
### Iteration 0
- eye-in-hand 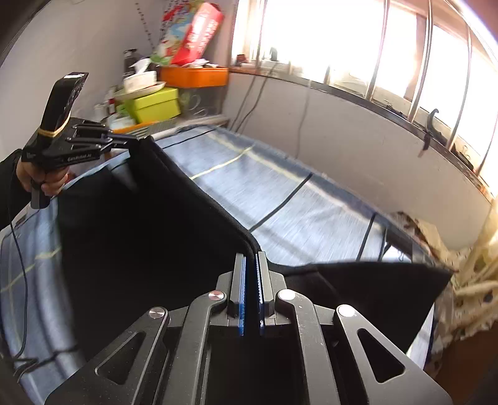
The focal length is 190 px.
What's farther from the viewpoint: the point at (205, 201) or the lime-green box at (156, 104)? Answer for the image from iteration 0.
The lime-green box at (156, 104).
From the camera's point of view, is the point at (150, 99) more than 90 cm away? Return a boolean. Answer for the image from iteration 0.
False

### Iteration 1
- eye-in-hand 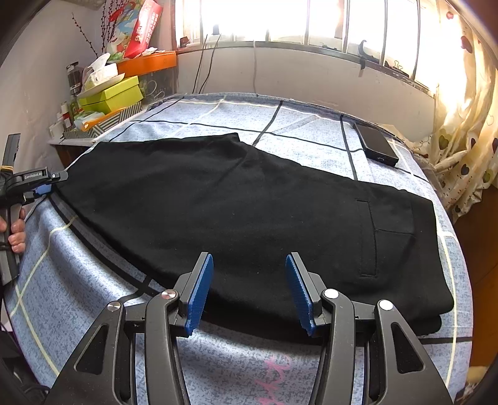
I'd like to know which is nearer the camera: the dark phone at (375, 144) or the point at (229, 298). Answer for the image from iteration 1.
The point at (229, 298).
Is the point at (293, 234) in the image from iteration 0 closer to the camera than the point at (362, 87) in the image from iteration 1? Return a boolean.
True

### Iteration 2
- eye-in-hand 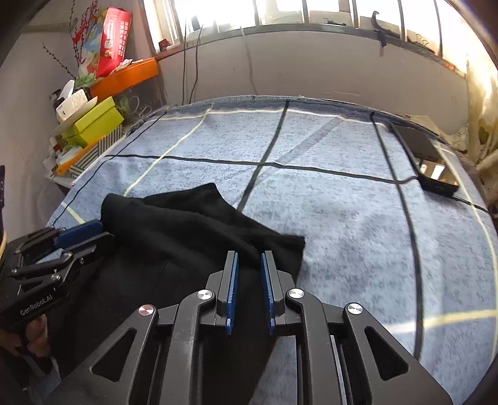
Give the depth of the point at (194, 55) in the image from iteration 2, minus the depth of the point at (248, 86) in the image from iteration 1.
-16.2 cm.
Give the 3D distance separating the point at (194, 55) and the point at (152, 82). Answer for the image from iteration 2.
19.1 cm.
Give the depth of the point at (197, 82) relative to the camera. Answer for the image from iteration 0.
55.8 cm.
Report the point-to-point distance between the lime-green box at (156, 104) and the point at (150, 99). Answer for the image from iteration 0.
3.1 cm.
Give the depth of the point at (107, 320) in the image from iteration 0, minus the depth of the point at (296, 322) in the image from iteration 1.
3.5 cm.
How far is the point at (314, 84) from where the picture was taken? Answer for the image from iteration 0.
47.5 cm.
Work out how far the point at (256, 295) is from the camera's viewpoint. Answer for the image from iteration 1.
12.7 cm.
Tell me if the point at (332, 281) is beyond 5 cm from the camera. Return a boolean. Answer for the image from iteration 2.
True
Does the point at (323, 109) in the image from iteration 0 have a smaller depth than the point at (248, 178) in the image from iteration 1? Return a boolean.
False
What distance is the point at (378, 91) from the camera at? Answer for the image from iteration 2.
36.2 cm.
